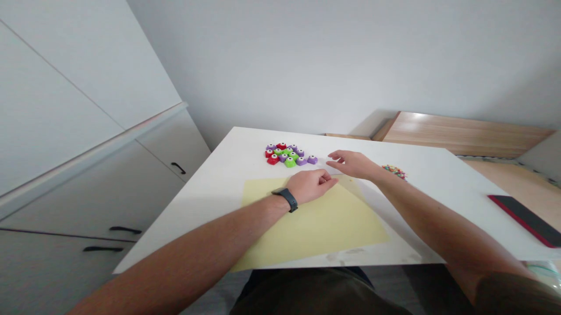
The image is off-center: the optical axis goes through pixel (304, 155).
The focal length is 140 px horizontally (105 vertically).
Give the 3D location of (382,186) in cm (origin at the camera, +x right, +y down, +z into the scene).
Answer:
(16.3, 8.6, 28.4)

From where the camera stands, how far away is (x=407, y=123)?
1191mm

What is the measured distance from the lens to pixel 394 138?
120.0 centimetres

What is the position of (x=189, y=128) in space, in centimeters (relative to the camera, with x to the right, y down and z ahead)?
(-65.7, -20.5, 78.1)

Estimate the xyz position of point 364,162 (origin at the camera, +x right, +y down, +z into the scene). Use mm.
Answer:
(140, 20, 315)

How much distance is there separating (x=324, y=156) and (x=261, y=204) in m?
0.291

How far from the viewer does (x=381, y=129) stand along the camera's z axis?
1065 mm

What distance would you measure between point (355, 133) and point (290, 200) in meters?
1.054

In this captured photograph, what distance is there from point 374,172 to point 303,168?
0.655 ft

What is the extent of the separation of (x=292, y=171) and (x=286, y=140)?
165 mm

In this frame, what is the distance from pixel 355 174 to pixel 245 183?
0.271m

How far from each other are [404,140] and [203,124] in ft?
5.236

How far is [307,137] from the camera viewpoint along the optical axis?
0.528m

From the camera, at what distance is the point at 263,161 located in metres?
0.414

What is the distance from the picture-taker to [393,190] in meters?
0.269

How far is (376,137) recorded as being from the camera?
1.142 metres

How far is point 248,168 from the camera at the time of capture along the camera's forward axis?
384 millimetres

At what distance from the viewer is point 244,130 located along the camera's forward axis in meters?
0.525
